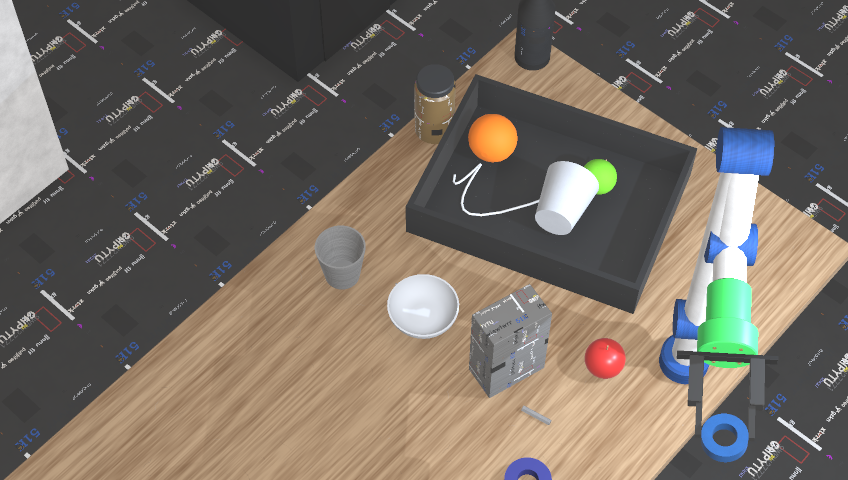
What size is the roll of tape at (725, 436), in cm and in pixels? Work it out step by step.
Physical span ≈ 6.2 cm
Edge pixels: (725, 414), (725, 461)
Span in pixels = 461 − 414 = 47 px
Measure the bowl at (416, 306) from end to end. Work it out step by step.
Physical span ≈ 11.4 cm
Edge pixels: (387, 306), (458, 306)
Span in pixels = 458 − 387 = 71 px
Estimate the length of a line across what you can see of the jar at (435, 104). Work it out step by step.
Physical span ≈ 6.5 cm
Edge pixels: (415, 104), (454, 104)
Span in pixels = 454 − 415 = 39 px
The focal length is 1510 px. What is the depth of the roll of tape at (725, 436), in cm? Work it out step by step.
Distance = focal length × physical span ÷ span in pixels = 1510 × 6.2 ÷ 47 = 199.2 cm
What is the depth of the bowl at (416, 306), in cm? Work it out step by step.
Distance = focal length × physical span ÷ span in pixels = 1510 × 11.4 ÷ 71 = 242.5 cm
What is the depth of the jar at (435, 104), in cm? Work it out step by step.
Distance = focal length × physical span ÷ span in pixels = 1510 × 6.5 ÷ 39 = 251.7 cm
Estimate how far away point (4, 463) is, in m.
3.28
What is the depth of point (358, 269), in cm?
241.9
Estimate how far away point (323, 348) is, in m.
2.40
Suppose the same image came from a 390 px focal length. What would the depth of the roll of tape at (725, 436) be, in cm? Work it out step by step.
Distance = focal length × physical span ÷ span in pixels = 390 × 6.2 ÷ 47 = 51.4 cm
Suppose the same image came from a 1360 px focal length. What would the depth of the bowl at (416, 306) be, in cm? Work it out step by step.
Distance = focal length × physical span ÷ span in pixels = 1360 × 11.4 ÷ 71 = 218.4 cm
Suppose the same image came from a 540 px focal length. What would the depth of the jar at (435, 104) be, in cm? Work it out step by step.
Distance = focal length × physical span ÷ span in pixels = 540 × 6.5 ÷ 39 = 90.0 cm
